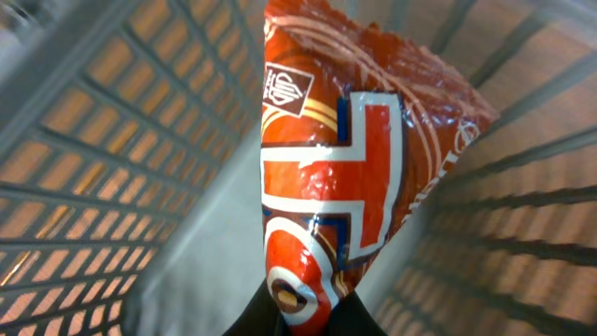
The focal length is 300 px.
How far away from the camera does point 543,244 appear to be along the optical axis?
17.5 cm

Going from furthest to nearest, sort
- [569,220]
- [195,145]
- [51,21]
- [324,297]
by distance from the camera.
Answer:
[195,145], [569,220], [51,21], [324,297]

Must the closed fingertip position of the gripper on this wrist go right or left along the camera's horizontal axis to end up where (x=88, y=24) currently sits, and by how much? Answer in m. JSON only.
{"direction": "left", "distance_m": 0.106}

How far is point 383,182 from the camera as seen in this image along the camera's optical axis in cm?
6.4

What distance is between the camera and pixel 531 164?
8.29 inches

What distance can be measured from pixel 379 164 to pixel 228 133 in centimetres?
27.9

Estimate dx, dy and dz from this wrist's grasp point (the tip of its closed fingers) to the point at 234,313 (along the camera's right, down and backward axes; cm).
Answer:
(-7.2, 12.7, -24.0)

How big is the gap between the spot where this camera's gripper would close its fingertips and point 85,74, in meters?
0.16

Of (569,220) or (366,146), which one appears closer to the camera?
(366,146)

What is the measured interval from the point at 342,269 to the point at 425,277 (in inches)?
9.51

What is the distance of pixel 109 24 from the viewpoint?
6.25 inches

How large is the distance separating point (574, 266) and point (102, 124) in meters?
0.27

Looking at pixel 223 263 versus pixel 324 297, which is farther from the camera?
pixel 223 263

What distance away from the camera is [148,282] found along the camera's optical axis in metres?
0.34

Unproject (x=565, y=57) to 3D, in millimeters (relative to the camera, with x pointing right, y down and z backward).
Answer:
(139, -58, -157)

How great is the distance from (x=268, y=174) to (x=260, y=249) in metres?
0.30

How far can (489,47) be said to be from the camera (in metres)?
0.18

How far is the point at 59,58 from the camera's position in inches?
5.82

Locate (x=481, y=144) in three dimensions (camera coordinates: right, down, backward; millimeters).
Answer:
(155, -21, -257)

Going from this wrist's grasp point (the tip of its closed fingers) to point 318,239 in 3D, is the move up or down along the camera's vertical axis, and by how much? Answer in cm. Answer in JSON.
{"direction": "up", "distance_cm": 2.0}

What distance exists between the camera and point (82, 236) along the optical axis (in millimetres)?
226

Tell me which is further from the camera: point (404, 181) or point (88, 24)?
point (88, 24)

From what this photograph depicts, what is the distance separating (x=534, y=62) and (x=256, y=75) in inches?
8.80

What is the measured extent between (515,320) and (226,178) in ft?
0.95

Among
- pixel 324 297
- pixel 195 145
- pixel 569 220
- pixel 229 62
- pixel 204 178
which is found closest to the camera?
pixel 324 297

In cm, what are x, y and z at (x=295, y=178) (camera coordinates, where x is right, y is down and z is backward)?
(-0.1, 0.2, -6.2)

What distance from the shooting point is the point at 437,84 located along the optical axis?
7.1 centimetres
